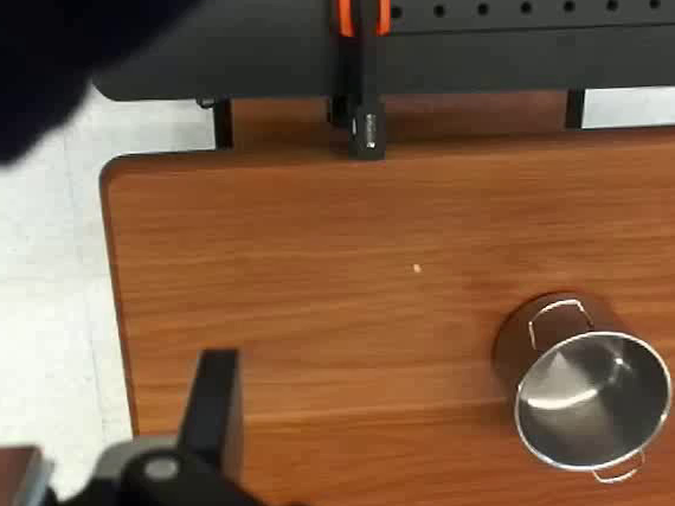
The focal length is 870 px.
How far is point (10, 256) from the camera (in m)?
1.36
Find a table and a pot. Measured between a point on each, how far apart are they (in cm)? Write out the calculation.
Table: pixel (340, 239), depth ≈ 54.6 cm
Pot: pixel (593, 405), depth ≈ 59.1 cm
Difference across the image ≈ 20.5 cm
Depth difference = 59.1 - 54.6 = 4.5 cm
Distance = √(difference across the image² + depth difference²) = √(20.5² + 4.5²) = 21.0 cm
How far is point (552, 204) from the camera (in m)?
0.55
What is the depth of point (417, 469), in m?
0.62
